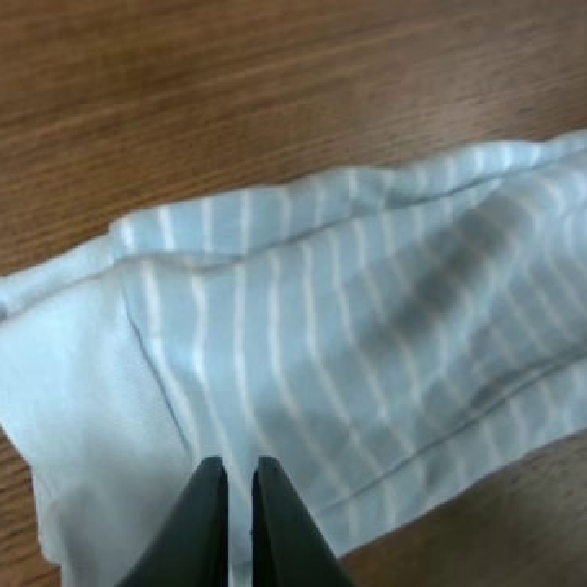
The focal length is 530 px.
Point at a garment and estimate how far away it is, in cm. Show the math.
Location: (372, 323)
Opposite edges: (352, 169), (425, 511)
Apparent size = √((425 - 352)² + (511 - 169)²) = 350 px
Physical size ≈ 9.8 cm
Distance = focal length · physical size / apparent size = 530 · 9.8 / 350 = 14.8 cm
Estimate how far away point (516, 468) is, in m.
0.167
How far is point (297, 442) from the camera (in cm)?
13.8
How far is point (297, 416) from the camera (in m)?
0.138
